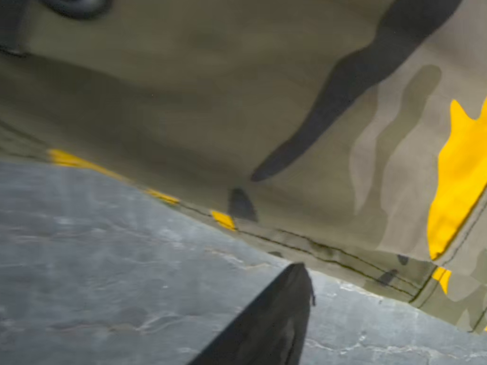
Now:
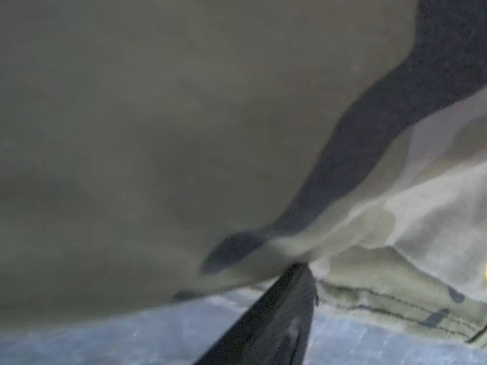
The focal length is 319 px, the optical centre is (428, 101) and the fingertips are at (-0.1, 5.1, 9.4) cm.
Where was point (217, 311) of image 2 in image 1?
[229, 271]
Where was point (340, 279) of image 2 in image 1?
[321, 237]
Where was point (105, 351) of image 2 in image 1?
[137, 302]
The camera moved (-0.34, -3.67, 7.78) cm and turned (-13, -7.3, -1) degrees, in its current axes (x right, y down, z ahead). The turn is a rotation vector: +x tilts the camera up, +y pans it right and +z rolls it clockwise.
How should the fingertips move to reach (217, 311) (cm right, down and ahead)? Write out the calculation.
Same point in image 1: (229, 271)
Lens distortion: small
Corrected for the turn = (229, 271) rotated by (13, 7.3, 1) degrees = (293, 177)
Shift in y = 177 - 311 = -134 px
Pixels from centre = 177 - 101 = 76 px
Depth = (focal length · move down - pixels from centre · move ahead) / shift = (319 · (-3.67) - 76 · 7.78) / (-134) = (-1170.73 - 591.28) / (-134) = -1762.01 / (-134) = 13.1 cm
Right of the camera ≈ -8.7 cm
Down from the camera ≈ 8.1 cm
From the fingertips = (right, down, depth) - fingertips = (-8.7, 8.1, 13.1) - (-0.1, 5.1, 9.4) = (-8.6, 3.0, 3.7) cm
Between the fingers? no
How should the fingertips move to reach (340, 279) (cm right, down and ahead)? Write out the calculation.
Same point in image 1: (321, 237)
Lens distortion: small
Corrected for the turn = (321, 237) rotated by (13, 7.3, 1) degrees = (368, 153)
Shift in y = 153 - 279 = -126 px
Pixels from centre = 153 - 101 = 52 px
Depth = (focal length · move down - pixels from centre · move ahead) / shift = (319 · (-3.67) - 52 · 7.78) / (-126) = (-1170.73 - 404.56) / (-126) = -1575.29 / (-126) = 12.5 cm
Right of the camera ≈ -3.4 cm
Down from the camera ≈ 6.5 cm
From the fingertips = (right, down, depth) - fingertips = (-3.4, 6.5, 12.5) - (-0.1, 5.1, 9.4) = (-3.3, 1.4, 3.1) cm
Between the fingers? no
